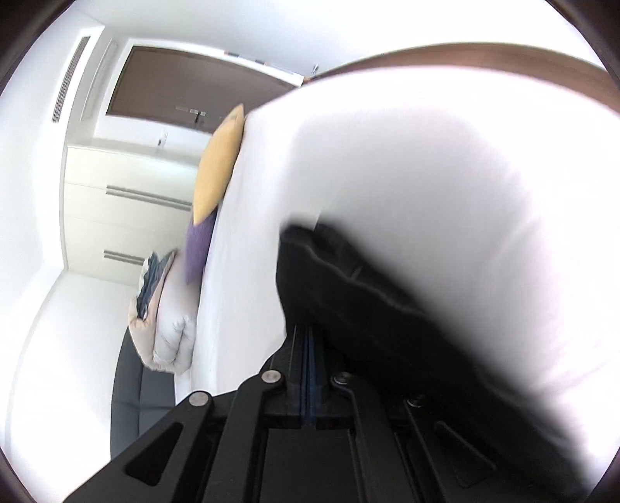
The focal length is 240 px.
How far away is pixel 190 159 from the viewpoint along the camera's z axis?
2.602m

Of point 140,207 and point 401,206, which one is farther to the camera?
point 140,207

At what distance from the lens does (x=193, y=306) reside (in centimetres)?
120.3

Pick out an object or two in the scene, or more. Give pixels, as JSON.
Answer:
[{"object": "pants", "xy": [388, 310]}]

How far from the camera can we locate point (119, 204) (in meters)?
2.363

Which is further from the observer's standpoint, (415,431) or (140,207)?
(140,207)

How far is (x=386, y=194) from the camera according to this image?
147 mm

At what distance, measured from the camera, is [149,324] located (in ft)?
3.742

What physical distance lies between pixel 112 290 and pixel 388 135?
396.8 centimetres

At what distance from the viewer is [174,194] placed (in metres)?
2.679

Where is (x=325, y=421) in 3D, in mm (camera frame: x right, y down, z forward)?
(5, 51, 67)

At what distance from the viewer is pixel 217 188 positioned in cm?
95.1

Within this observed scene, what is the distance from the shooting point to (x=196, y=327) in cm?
122.1

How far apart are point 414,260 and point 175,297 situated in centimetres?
137.2

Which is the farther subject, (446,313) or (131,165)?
(131,165)

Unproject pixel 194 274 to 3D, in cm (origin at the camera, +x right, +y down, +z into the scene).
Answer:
(-69.0, 3.1, 130.2)

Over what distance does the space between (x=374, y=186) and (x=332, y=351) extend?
116mm

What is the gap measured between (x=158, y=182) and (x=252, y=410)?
333.5 cm
